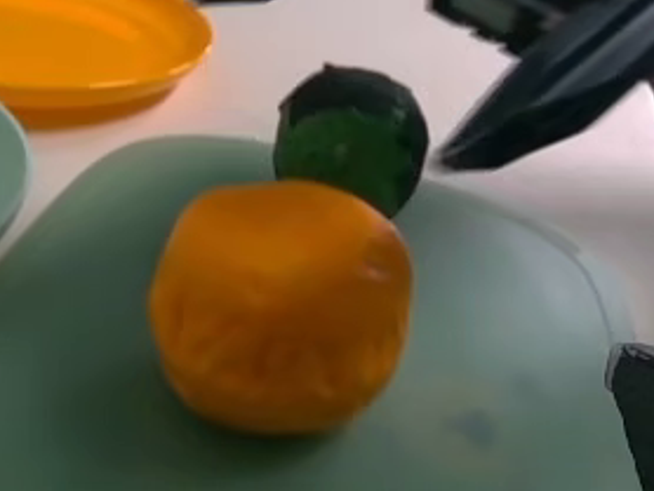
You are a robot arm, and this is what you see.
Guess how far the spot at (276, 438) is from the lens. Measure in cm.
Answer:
24.9 cm
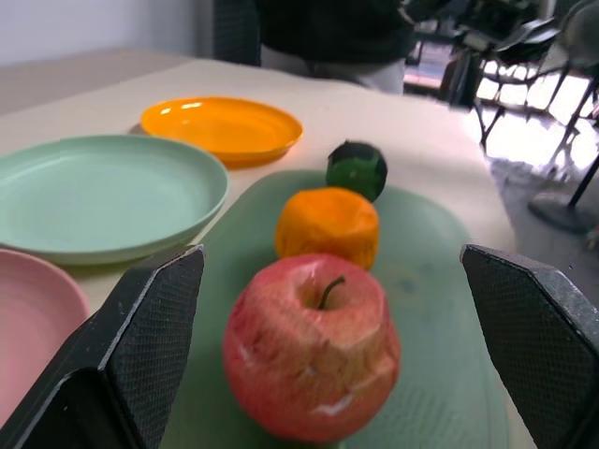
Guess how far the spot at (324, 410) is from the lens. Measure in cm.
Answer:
12.7 cm
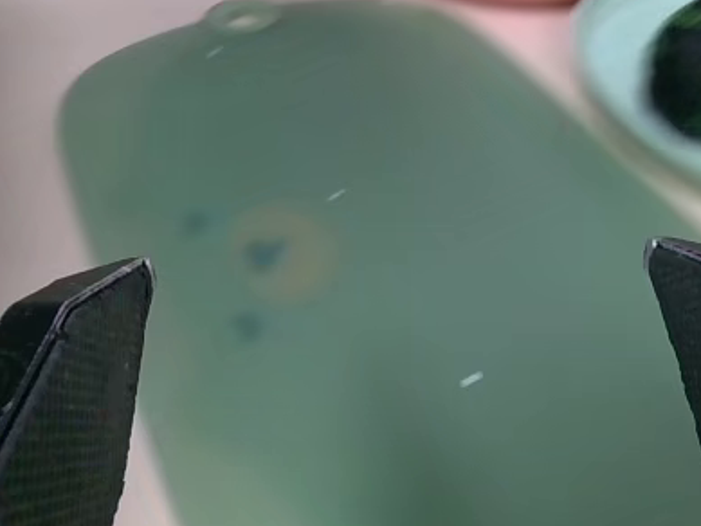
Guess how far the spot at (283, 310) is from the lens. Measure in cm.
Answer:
25.1 cm
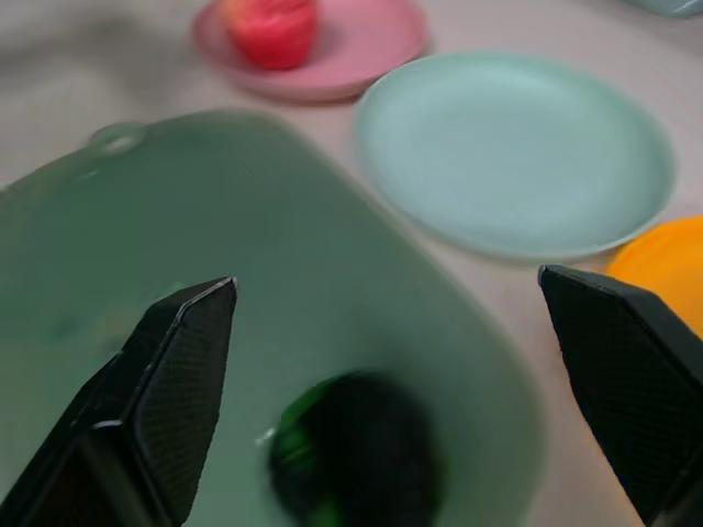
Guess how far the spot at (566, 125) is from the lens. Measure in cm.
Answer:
31.8 cm
